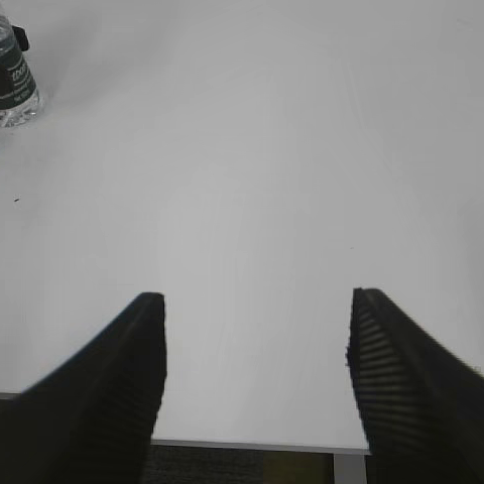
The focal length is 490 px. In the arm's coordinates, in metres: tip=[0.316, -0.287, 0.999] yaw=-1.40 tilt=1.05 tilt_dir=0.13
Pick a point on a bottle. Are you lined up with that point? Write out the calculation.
Bottle: at (16, 81)
Spot straight below the gripper: below the image
Offset right in the image ≈ -0.206 m
Offset up in the image ≈ 0.335 m
Image right, in the arm's axes = (cos(yaw), sin(yaw)) = (cos(-1.40), sin(-1.40)) = (0.170, -0.985)
Image up, in the arm's axes = (-sin(yaw), cos(yaw)) = (0.985, 0.170)
Move = offset right × image right + offset up × image up = -0.206 × (0.170, -0.985) + 0.335 × (0.985, 0.170) = (0.295, 0.260) m
Target = tip + move = (0.316, -0.287) + (0.295, 0.260) = (0.611, -0.027) m
Length of the move = √(0.295² + 0.260²) = 0.393 m
Lined up (within 0.02 m)? 0.393 ≥ 0.02, so no
